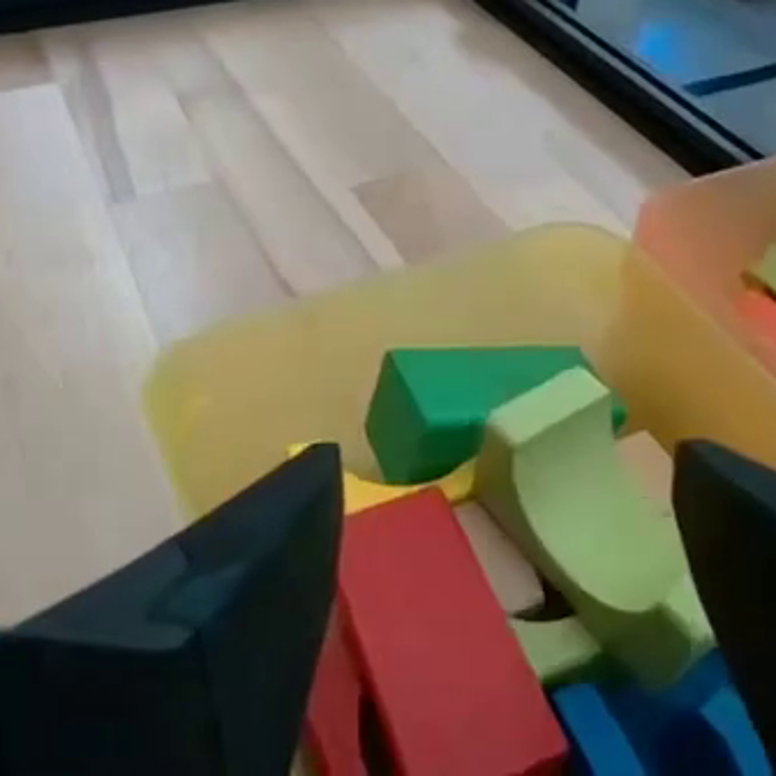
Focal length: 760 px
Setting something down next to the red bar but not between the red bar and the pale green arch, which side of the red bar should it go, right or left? left
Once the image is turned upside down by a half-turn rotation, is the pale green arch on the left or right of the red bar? left
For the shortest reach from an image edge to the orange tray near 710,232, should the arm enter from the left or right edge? right
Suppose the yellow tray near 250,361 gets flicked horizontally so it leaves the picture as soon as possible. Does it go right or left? left
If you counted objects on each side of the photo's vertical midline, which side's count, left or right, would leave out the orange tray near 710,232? left
